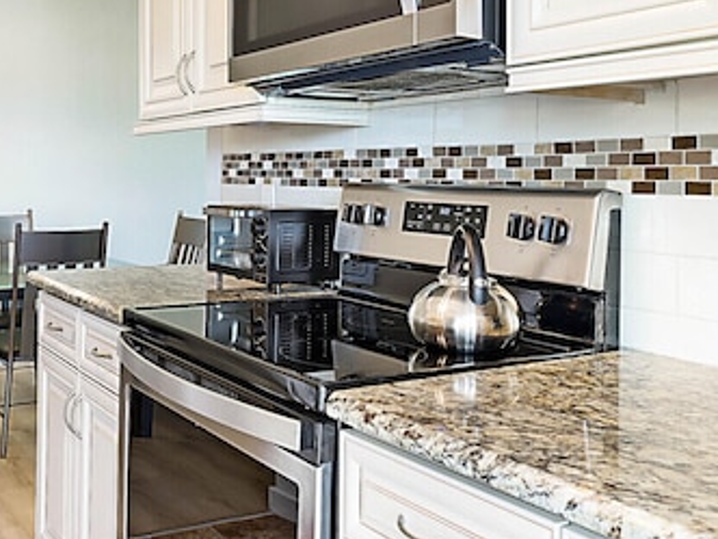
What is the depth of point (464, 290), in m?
1.405
